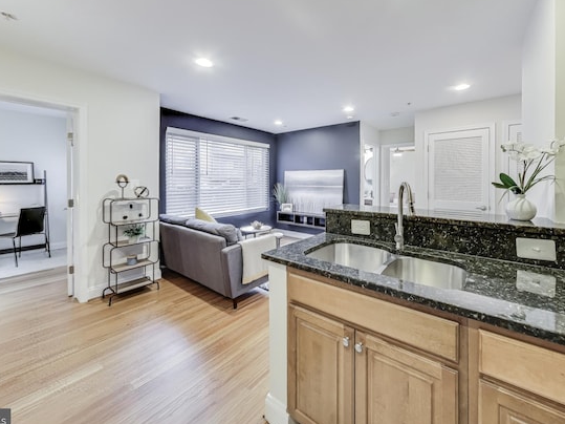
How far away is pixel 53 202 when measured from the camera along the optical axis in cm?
505

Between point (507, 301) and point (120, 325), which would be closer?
point (507, 301)

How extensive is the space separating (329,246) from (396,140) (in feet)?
16.7

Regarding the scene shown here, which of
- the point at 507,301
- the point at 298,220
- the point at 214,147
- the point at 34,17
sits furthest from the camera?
the point at 298,220

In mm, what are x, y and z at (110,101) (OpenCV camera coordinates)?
(-1993, -1280, 3039)

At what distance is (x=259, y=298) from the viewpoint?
313 centimetres

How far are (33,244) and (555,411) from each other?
6.71 meters

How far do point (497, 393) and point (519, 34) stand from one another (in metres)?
2.79

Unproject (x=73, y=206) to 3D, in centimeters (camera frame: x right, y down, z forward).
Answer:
(-235, -7, 296)

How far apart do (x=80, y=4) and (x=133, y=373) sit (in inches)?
102

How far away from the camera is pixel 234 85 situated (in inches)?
130

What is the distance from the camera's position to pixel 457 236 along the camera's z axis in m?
1.46

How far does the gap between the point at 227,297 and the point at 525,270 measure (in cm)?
256

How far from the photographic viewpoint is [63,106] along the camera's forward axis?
2.73 meters

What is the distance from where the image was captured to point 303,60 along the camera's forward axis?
8.84ft

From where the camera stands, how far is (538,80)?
1751 millimetres

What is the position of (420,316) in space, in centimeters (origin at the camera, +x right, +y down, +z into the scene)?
(48, 36, 97)

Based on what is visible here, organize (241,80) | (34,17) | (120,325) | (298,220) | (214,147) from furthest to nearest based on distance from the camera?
1. (298,220)
2. (214,147)
3. (241,80)
4. (120,325)
5. (34,17)

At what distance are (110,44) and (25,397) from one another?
2.70 meters

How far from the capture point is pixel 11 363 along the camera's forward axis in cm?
191

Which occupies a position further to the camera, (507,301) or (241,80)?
(241,80)

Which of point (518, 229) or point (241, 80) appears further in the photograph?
point (241, 80)

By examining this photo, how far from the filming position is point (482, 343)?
858mm
